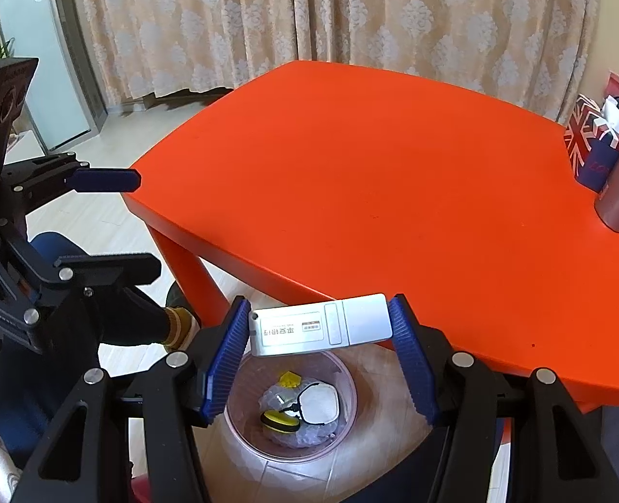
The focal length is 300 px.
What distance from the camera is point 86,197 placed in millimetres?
1143

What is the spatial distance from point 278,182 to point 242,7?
1177 millimetres

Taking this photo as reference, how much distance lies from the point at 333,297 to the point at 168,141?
36.4cm

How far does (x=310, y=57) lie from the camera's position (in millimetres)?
1116

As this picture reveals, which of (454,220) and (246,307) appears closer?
(246,307)

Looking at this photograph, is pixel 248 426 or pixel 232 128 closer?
pixel 232 128

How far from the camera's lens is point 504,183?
30.4 cm

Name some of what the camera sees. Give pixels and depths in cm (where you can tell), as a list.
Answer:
- flat white box (320, 326): 11.6 cm
- clear round bin (240, 404)

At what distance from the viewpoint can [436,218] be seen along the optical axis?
277 mm

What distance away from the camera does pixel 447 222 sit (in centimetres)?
27.2

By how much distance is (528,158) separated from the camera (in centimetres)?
33.4

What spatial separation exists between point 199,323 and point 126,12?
174.2 cm

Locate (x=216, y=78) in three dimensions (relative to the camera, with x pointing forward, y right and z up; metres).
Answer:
(1.351, -0.510, 0.912)

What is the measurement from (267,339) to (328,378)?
513 mm

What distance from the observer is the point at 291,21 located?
98.7cm

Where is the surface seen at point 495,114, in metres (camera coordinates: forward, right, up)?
(0.413, 0.329, 0.236)

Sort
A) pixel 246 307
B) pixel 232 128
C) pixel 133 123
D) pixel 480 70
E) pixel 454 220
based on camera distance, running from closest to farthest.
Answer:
pixel 246 307
pixel 454 220
pixel 232 128
pixel 480 70
pixel 133 123

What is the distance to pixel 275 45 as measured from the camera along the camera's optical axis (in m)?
1.129
